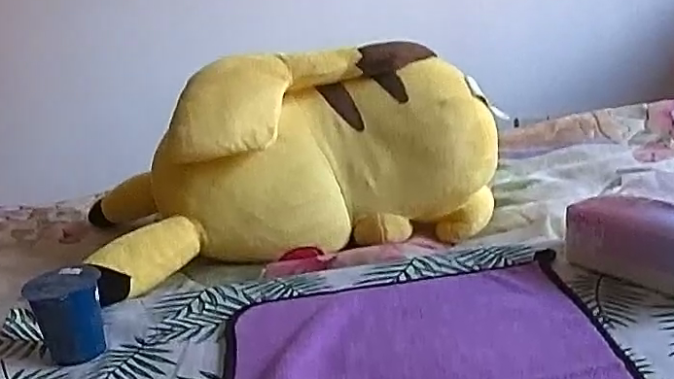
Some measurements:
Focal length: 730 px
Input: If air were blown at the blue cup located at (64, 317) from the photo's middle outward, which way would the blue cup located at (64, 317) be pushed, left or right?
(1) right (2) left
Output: 2
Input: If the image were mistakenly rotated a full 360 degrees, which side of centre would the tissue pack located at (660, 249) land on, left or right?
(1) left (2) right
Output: 2
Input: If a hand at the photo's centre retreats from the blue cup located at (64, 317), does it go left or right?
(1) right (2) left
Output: 1
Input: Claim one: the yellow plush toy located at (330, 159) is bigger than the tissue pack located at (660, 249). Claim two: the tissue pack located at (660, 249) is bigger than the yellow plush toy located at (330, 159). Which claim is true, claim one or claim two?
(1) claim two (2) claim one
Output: 2
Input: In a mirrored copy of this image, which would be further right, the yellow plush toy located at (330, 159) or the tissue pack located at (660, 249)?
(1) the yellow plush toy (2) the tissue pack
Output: 1
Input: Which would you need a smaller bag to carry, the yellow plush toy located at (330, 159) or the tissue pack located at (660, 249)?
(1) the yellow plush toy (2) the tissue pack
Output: 2
